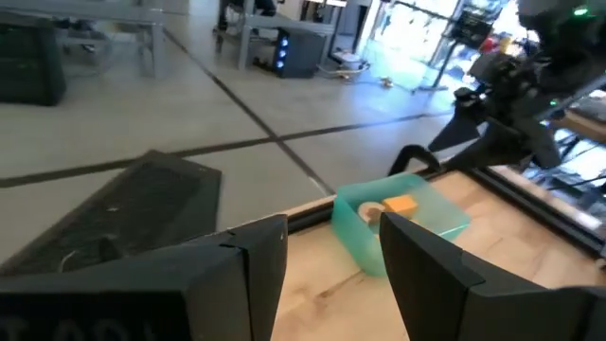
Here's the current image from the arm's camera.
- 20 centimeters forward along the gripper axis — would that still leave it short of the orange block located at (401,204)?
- Yes.
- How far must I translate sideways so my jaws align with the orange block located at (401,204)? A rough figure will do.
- Right 15 centimeters.
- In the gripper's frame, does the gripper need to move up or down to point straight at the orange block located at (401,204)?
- Down.
